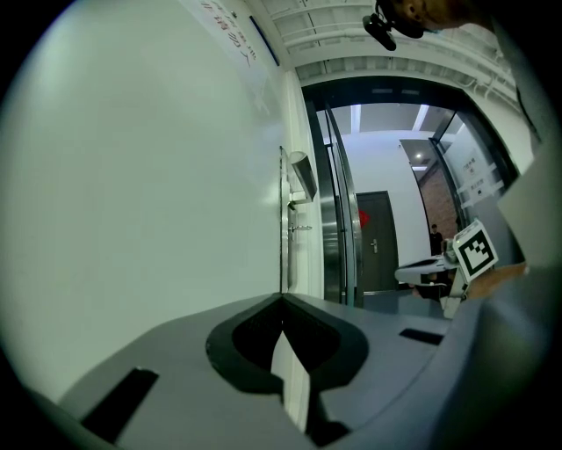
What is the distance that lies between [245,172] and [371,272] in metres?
3.274

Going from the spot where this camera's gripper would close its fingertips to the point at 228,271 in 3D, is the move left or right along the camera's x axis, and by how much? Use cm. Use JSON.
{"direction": "left", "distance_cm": 5.9}

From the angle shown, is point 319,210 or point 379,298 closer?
point 319,210

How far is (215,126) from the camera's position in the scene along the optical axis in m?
0.114

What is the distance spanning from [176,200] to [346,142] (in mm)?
4211

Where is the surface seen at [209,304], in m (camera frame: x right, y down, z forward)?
(-0.060, 0.068, 0.097)

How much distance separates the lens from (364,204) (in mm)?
2730

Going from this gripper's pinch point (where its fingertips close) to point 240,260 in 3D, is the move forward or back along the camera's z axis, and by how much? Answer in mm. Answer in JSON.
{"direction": "forward", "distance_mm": 32}

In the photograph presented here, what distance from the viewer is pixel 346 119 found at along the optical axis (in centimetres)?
290.1

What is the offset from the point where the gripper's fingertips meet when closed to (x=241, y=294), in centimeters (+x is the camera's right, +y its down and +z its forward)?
(-5.0, 2.4, 2.7)

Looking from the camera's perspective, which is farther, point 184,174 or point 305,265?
point 305,265

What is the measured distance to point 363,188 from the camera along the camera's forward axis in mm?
2777

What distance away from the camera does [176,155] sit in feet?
0.261

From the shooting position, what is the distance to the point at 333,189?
2.038 feet

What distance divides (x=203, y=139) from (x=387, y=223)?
346.6 centimetres

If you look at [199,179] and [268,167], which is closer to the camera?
[199,179]

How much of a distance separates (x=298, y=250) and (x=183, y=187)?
26.6 cm

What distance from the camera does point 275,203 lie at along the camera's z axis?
0.237 m

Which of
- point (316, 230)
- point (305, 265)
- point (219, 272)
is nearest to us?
point (219, 272)

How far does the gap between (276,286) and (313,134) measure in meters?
0.863

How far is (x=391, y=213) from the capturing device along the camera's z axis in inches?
98.20

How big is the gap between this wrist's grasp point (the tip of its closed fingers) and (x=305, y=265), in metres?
0.198

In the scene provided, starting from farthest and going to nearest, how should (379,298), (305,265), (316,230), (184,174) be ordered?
(379,298), (316,230), (305,265), (184,174)

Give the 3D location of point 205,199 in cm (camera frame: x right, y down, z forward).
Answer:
(-6.5, -2.4, 10.7)

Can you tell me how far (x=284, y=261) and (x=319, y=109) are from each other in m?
1.379

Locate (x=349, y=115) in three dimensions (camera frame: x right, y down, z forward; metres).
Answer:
(1.952, -3.108, 2.824)

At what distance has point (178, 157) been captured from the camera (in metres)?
0.081
